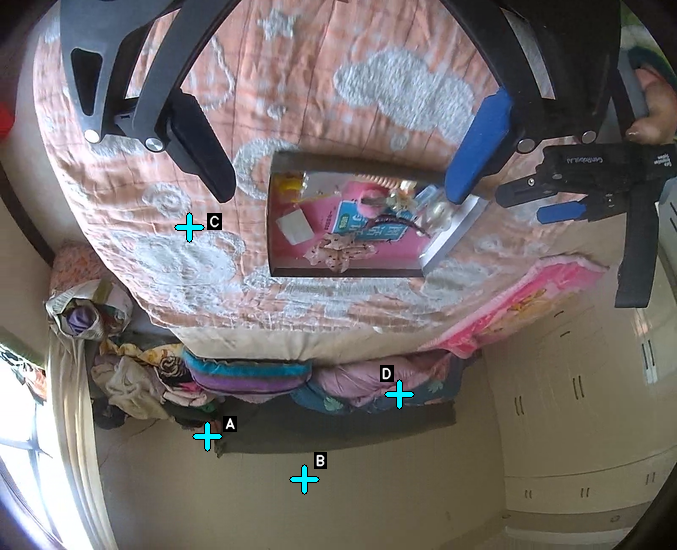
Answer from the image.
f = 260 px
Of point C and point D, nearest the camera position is point C.
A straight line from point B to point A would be 2.9 feet long.
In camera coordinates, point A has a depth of 5.1 feet.
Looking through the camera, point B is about 5.5 feet away.
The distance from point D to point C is 4.4 feet.
